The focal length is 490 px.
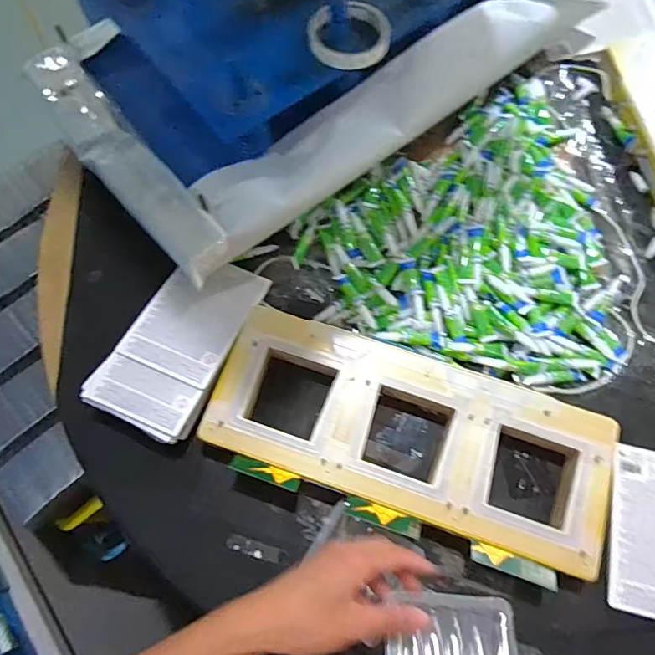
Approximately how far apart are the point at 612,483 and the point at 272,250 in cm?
48.1

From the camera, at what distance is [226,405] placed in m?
0.532

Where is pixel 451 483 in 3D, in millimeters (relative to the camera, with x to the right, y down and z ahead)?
(128, 162, 501)

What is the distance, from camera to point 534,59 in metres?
0.736

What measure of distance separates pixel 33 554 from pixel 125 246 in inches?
20.15

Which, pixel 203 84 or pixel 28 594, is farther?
pixel 28 594

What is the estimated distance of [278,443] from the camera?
52.2 centimetres

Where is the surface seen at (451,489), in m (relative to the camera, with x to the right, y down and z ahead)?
(0.128, 0.168, 0.499)

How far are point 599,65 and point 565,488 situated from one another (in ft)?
2.071

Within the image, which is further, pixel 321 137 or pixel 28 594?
pixel 28 594

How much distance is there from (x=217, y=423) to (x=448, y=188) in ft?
1.371

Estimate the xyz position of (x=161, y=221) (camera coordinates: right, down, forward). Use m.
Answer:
(-0.196, -0.125, 0.578)

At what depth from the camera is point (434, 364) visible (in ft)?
1.827

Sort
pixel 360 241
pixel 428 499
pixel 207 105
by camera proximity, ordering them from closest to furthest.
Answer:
pixel 428 499, pixel 207 105, pixel 360 241

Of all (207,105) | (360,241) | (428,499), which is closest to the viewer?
(428,499)

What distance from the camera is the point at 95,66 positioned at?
64.4 centimetres

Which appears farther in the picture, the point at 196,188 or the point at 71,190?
the point at 71,190

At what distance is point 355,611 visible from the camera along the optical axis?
340 mm

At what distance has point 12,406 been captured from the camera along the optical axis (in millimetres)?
692

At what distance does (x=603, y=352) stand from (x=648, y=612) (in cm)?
27.7

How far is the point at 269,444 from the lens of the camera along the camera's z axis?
1.710 ft

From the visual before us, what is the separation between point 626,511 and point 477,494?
0.175 meters

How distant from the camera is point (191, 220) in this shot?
571 millimetres
